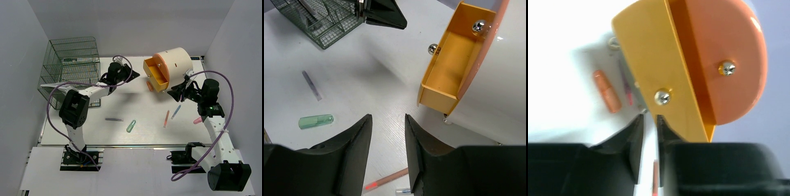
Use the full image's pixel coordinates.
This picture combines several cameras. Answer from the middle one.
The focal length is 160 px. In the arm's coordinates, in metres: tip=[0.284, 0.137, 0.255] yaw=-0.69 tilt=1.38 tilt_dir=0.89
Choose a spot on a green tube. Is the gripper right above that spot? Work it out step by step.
Green tube: pixel (316, 121)
Spot straight below the gripper: (396, 158)
Gap right in the picture ≈ -0.202 m
Gap up in the picture ≈ 0.086 m
Picture right, in the arm's axes = (cos(yaw), sin(yaw)) = (cos(-0.69), sin(-0.69)) = (0.771, -0.637)
Picture up, in the arm's axes = (-sin(yaw), cos(yaw)) = (0.637, 0.771)
Move = gap right * picture right + gap up * picture up = -0.202 * (0.771, -0.637) + 0.086 * (0.637, 0.771) = (-0.101, 0.195) m
Goal = tip + move = (0.284, 0.137) + (-0.101, 0.195) = (0.183, 0.332) m
Length of the move = sqrt((-0.101)^2 + 0.195^2) = 0.220 m
Lined up (within 0.02 m)? 0.220 >= 0.02, so no
